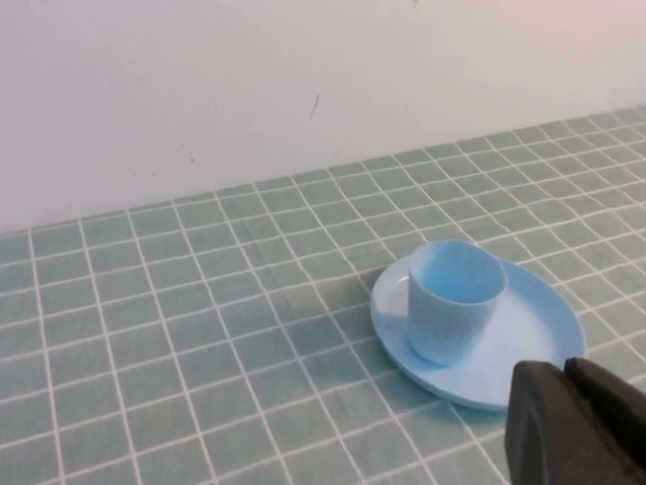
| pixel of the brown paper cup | not in frame |
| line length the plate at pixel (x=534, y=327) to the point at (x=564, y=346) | 2.9 centimetres |
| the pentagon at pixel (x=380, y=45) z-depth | not in frame |
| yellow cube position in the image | no yellow cube in view |
